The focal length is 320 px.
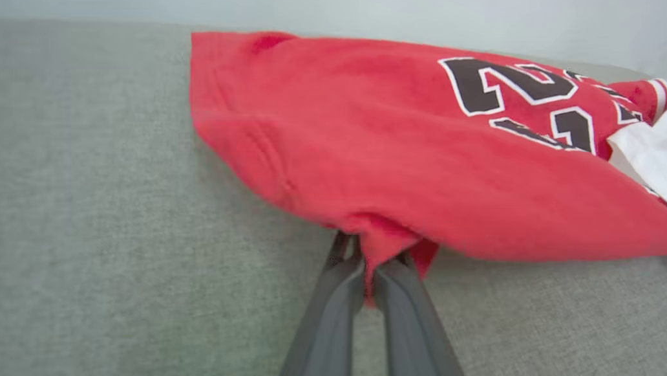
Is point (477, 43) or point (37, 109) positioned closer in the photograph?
point (37, 109)

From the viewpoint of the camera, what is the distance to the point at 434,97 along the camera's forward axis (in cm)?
16.9

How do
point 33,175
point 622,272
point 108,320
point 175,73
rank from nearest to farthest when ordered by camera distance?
point 108,320 < point 33,175 < point 622,272 < point 175,73

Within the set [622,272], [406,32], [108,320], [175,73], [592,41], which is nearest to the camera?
[108,320]

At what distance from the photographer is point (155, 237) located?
123 millimetres

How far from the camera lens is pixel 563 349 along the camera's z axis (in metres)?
0.124

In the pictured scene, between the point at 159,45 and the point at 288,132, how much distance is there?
0.144m

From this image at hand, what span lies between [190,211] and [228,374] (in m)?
0.061

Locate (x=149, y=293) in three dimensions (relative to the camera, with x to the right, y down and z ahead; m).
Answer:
(-0.061, 0.035, 0.110)

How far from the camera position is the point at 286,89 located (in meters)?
0.167

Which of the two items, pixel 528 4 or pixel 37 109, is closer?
pixel 37 109

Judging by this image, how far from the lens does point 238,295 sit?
114 mm

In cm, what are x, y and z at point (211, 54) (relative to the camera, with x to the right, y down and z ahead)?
(-7.0, -7.7, 18.4)

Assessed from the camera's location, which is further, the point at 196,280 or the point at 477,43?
the point at 477,43

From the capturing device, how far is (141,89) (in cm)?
17.6

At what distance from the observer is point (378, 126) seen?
0.146 m

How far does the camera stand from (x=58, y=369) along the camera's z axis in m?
0.095

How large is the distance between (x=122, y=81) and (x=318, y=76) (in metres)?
0.108

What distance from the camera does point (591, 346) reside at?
12.7 centimetres

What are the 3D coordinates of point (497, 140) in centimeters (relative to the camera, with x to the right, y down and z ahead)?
(7.6, -2.2, 14.1)

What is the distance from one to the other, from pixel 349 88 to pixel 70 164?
12.9cm

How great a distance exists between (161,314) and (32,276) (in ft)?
0.147
